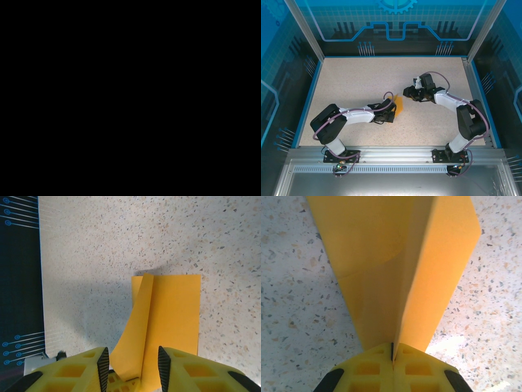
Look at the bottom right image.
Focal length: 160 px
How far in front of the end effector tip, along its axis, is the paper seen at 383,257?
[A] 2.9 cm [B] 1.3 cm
A
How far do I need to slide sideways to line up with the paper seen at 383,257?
Left: 0.7 cm
